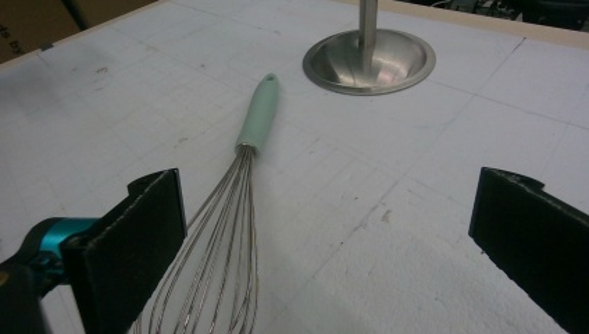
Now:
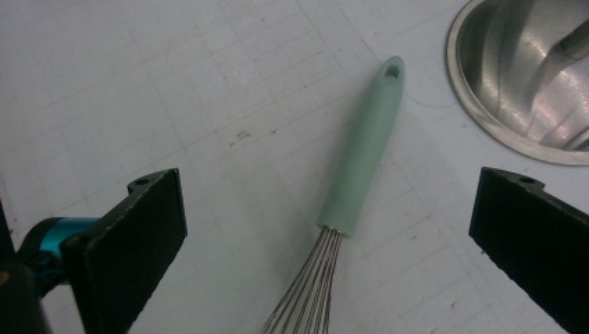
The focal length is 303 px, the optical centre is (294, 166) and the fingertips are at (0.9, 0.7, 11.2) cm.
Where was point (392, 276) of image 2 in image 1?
[302, 175]
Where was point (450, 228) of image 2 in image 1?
[334, 140]
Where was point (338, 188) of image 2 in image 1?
[245, 128]
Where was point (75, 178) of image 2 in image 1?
[55, 198]
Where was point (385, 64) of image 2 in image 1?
[265, 77]
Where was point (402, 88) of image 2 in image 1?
[278, 85]
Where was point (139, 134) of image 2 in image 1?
[107, 162]
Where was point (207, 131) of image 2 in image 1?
[157, 146]
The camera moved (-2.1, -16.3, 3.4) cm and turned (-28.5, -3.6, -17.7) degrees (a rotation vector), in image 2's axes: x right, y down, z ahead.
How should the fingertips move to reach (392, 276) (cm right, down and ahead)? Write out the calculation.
In image 1: (302, 175)
Lens distortion: small
With the camera's turn undone = (302, 175) rotated by (28.5, 3.6, 17.7) degrees = (345, 21)
Disparity in y = 21 − 276 = -255 px
Pixels from centre = 21 − 166 = -145 px
Depth = (focal length × move down − pixels from centre × move ahead) / disparity = (303 × (-16.3) − (-145) × 3.4) / (-255) = (-4938.9 − (-493)) / (-255) = -4445.9 / (-255) = 17.4 cm
Right of the camera = (x − centre x) × depth / focal length = (392 − 294) × 17.4 / 303 = 5.6 cm
Down from the camera = (y − centre y) × depth / focal length = (276 − 166) × 17.4 / 303 = 6.3 cm
From the fingertips = (right, down, depth) − fingertips = (5.6, 6.3, 17.4) − (0.9, 0.7, 11.2) = (4.7, 5.6, 6.2) cm
Between the fingers? no
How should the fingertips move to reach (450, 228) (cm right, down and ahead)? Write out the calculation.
In image 1: (334, 140)
Lens distortion: small
With the camera's turn undone = (334, 140) rotated by (28.5, 3.6, 17.7) degrees = (396, -11)
Disparity in y = -11 − 228 = -239 px
Pixels from centre = -11 − 166 = -177 px
Depth = (focal length × move down − pixels from centre × move ahead) / disparity = (303 × (-16.3) − (-177) × 3.4) / (-239) = (-4938.9 − (-601.8)) / (-239) = -4337.1 / (-239) = 18.1 cm
Right of the camera = (x − centre x) × depth / focal length = (450 − 294) × 18.1 / 303 = 9.3 cm
Down from the camera = (y − centre y) × depth / focal length = (228 − 166) × 18.1 / 303 = 3.7 cm
From the fingertips = (right, down, depth) − fingertips = (9.3, 3.7, 18.1) − (0.9, 0.7, 11.2) = (8.4, 3.0, 6.9) cm
Between the fingers? no
